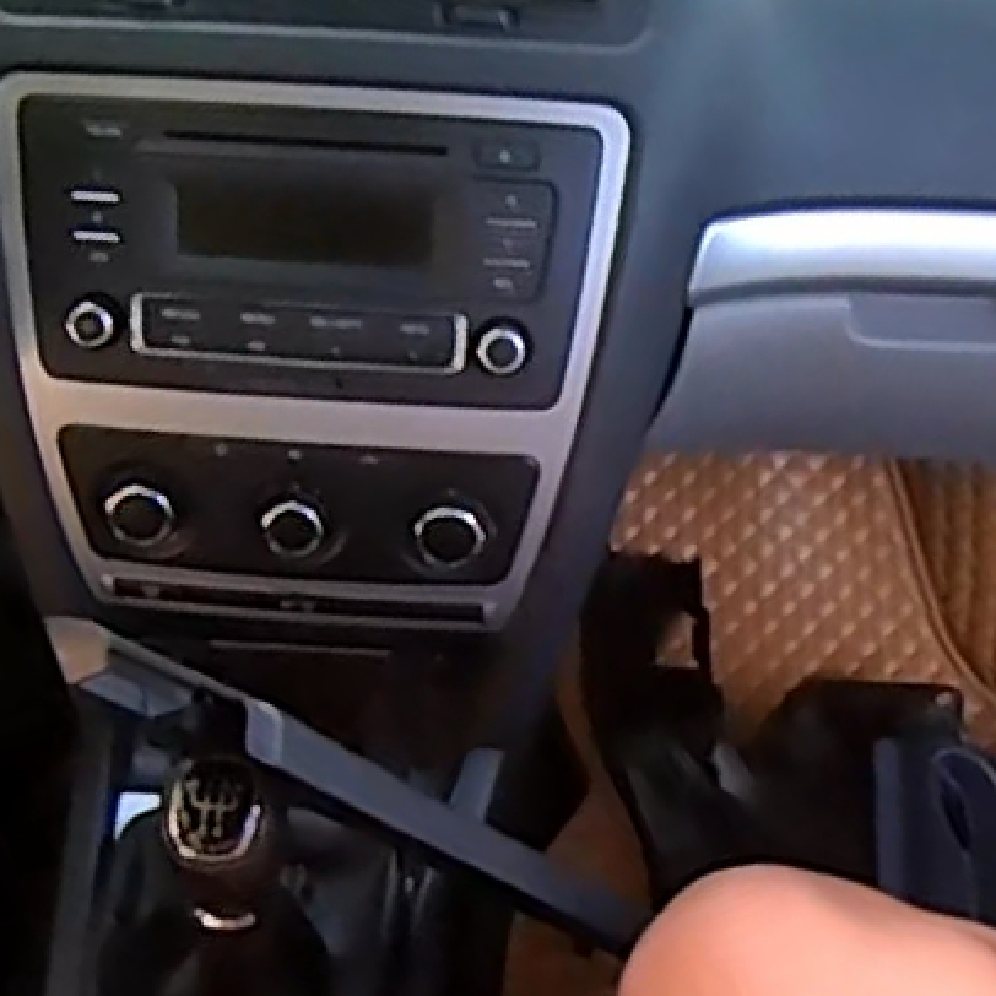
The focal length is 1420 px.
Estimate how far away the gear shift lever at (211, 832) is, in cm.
56.7
